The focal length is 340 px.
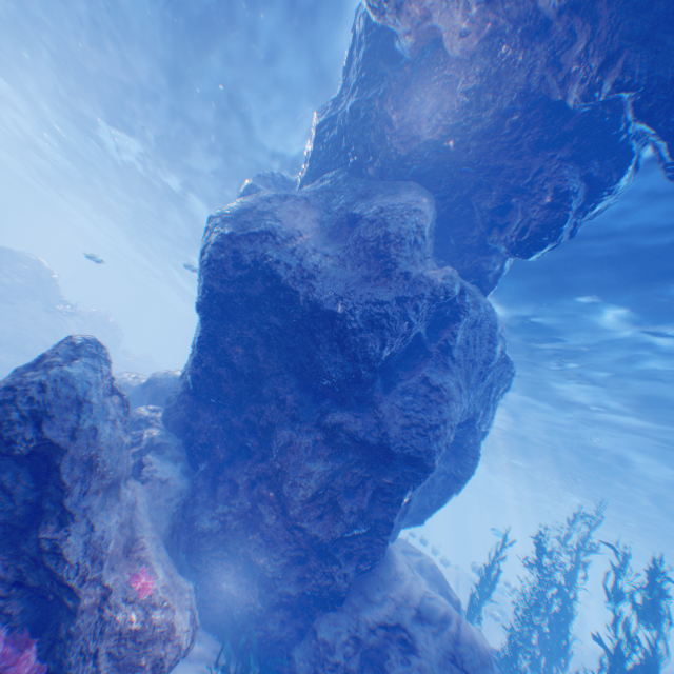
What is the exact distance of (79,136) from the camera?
22.8m

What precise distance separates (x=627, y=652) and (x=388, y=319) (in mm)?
10128

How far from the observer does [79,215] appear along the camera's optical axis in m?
43.9

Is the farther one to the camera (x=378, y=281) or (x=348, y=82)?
(x=348, y=82)

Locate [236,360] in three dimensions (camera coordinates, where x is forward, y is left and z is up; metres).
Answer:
(7.21, 2.15, -0.51)

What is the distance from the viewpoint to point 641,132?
17.5 feet

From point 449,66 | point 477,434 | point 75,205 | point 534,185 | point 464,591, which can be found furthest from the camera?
point 75,205

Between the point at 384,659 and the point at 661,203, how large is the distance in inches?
441

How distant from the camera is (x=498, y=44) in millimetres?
5547

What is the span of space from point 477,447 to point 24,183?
64.6 meters

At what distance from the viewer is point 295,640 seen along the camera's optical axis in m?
6.68

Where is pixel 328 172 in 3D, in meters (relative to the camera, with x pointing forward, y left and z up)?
(8.70, 0.23, 4.25)

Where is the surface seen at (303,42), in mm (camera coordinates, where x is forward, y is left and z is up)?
(9195, 905, 8032)

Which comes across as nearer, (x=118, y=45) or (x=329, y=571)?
(x=329, y=571)

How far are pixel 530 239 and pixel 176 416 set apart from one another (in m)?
8.80

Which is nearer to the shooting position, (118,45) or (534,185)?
(534,185)

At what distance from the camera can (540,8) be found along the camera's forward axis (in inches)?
195

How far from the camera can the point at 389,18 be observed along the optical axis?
17.8 ft

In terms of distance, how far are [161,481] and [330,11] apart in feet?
37.2

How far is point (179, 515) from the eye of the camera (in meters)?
6.66

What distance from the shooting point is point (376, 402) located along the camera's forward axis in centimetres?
689

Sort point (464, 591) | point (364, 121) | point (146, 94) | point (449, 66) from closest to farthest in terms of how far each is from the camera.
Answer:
1. point (449, 66)
2. point (364, 121)
3. point (146, 94)
4. point (464, 591)

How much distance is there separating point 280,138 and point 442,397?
11176 mm
